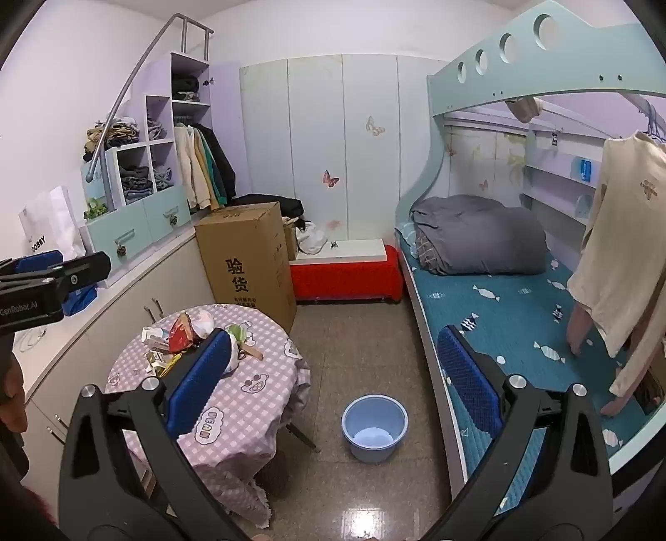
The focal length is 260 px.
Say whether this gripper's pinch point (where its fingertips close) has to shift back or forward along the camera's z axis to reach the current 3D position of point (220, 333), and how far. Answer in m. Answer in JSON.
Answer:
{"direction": "back", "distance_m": 0.028}

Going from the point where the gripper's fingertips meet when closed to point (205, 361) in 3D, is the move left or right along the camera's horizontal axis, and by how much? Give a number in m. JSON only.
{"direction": "left", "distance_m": 0.051}

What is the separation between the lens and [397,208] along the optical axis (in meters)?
1.919

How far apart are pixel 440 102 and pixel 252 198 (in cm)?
147.6

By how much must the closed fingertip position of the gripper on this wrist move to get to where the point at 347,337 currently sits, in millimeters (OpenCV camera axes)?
(82, 491, 1489)

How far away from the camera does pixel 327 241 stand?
2.074m

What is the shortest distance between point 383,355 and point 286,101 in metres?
1.866

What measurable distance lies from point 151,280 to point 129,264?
147 mm

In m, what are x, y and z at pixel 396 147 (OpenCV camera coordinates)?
(0.452, -0.797, 1.735)

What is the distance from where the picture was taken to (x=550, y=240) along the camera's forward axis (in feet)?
4.860

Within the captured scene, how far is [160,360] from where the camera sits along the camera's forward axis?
52.2cm

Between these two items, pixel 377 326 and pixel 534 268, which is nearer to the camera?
pixel 534 268

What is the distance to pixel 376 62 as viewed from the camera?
1.456 metres

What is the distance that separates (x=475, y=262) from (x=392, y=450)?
41.68 inches

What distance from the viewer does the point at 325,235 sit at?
2.069 metres

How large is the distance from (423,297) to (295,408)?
34.23 inches

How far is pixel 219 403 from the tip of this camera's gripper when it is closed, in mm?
497

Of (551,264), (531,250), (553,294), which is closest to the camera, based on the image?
(553,294)

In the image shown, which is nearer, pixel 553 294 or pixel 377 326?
pixel 553 294

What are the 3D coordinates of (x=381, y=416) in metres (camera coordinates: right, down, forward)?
(0.199, 0.689, 0.935)

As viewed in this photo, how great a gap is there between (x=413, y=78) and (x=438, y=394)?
1.953 m

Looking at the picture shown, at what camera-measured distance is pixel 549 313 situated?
0.935m

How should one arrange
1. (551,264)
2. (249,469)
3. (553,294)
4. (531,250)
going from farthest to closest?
(551,264)
(531,250)
(553,294)
(249,469)

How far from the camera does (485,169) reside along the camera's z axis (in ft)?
5.612

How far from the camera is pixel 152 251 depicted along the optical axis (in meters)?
1.105

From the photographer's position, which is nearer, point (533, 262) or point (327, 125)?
point (533, 262)

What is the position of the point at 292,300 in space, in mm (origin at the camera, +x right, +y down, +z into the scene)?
(-299, 311, 1787)
